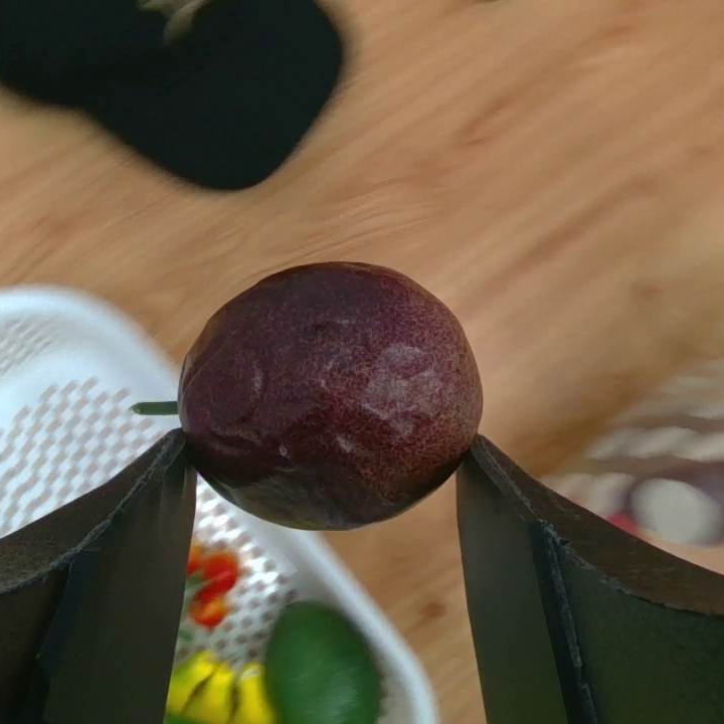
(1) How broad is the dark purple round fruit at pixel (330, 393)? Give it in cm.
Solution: It measures about 6.2 cm.
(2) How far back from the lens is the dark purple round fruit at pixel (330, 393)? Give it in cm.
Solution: Close to 12.2 cm.
